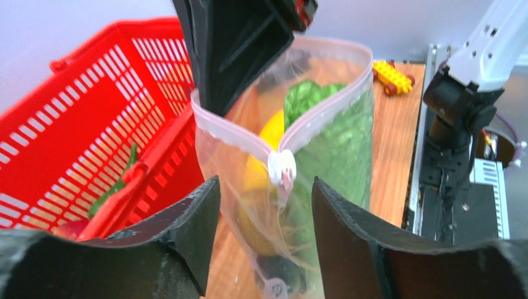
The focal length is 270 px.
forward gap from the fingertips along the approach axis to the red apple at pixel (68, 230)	9.2 centimetres
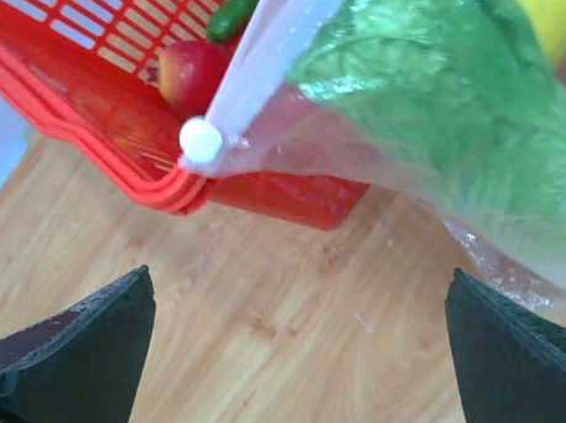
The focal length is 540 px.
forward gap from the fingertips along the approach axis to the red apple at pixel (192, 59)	35.6 centimetres
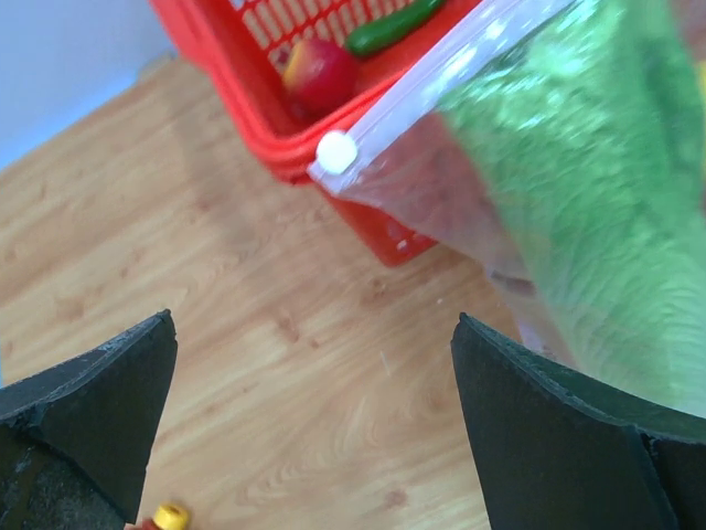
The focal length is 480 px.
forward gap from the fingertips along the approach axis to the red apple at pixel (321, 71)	35.4 centimetres
